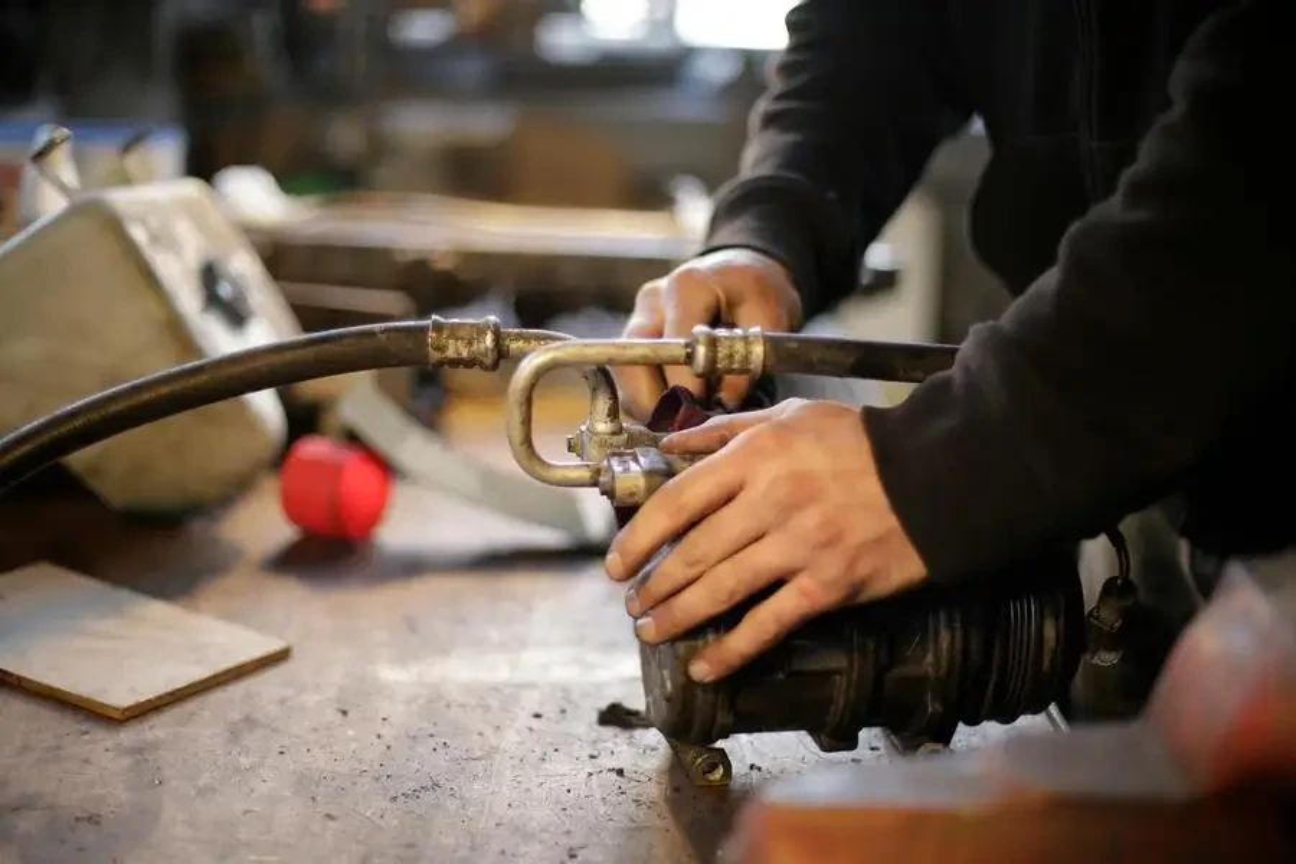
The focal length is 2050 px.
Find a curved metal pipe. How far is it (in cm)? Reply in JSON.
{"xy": [596, 396], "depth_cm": 115.6}
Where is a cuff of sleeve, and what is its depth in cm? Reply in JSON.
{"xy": [943, 484], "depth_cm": 100.1}
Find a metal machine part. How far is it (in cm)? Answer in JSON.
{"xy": [846, 647], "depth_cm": 106.2}
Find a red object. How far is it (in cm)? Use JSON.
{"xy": [333, 488], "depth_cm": 153.3}
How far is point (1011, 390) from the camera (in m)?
1.00
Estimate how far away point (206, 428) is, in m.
1.51
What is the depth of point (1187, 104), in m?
1.00
